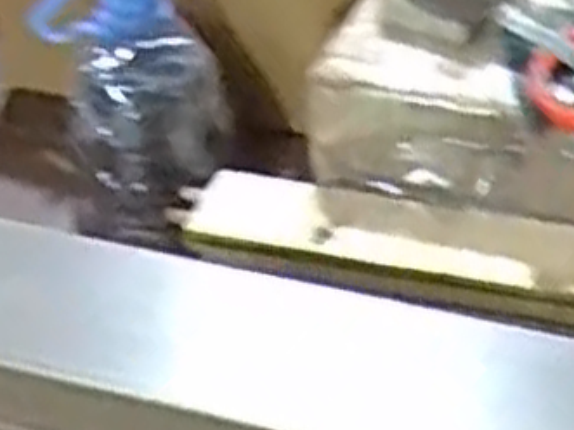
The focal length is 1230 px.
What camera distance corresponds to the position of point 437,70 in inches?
25.76

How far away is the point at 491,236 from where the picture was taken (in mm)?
672

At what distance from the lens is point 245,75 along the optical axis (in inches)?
31.63

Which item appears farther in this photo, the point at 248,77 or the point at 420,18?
the point at 248,77

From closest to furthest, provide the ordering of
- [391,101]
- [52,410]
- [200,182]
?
[52,410] < [391,101] < [200,182]

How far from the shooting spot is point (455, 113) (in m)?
0.660

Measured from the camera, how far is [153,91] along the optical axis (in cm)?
71.2

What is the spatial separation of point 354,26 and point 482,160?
113 mm

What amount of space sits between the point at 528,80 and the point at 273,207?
0.525ft

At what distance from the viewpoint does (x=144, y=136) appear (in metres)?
0.719

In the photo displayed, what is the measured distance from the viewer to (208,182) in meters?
0.722

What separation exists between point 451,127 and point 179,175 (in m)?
0.165

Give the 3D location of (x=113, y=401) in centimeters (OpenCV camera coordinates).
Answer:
(-5.4, 5.8, 39.0)

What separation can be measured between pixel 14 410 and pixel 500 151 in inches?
13.39

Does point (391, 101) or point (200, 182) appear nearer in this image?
point (391, 101)

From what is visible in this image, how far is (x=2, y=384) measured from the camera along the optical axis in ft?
1.327

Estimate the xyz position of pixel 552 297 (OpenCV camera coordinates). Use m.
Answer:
(0.135, 0.042, 0.622)

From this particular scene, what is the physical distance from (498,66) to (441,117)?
0.134ft

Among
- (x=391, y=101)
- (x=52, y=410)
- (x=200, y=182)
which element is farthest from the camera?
(x=200, y=182)

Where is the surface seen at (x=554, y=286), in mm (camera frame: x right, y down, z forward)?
(142, 38, 647)

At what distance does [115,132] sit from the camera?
0.718 m

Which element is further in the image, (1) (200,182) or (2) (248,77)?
(2) (248,77)

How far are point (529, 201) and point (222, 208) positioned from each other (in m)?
0.172
